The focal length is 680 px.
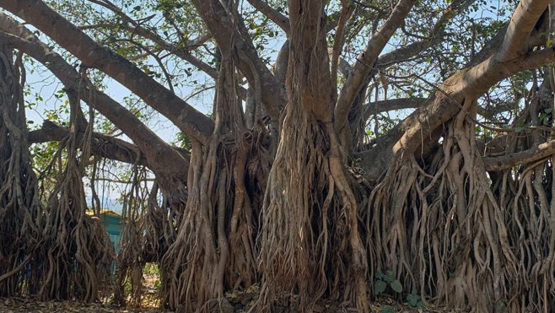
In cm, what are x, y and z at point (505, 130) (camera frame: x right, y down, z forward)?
(190, -22, 562)

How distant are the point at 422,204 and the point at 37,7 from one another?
164 inches

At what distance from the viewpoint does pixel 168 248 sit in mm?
7364

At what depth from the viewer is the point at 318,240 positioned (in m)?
5.93

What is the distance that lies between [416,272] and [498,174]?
1.26 metres

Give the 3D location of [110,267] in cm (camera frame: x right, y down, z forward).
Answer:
(-187, 124, 767)

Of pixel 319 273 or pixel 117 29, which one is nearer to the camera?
pixel 319 273

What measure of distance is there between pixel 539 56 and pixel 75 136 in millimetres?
4883

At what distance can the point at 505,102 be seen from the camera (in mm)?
7495

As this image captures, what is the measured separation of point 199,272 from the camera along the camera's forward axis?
6422mm

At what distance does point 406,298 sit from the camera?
618cm

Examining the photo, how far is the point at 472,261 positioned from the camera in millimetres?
6071

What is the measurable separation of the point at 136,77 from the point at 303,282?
112 inches

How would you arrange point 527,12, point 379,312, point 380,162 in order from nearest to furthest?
1. point 527,12
2. point 379,312
3. point 380,162

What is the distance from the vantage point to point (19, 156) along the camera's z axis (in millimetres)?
7389

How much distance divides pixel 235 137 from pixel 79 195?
6.34 feet

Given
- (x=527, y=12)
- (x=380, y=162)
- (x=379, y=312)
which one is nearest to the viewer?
(x=527, y=12)

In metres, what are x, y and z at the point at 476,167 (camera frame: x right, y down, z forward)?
(1.84, 0.10, 6.27)

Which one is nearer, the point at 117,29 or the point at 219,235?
the point at 219,235

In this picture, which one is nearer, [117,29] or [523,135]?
[523,135]

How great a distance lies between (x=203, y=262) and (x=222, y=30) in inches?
87.0

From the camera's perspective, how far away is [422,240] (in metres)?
6.28

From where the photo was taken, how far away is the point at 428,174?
6657mm
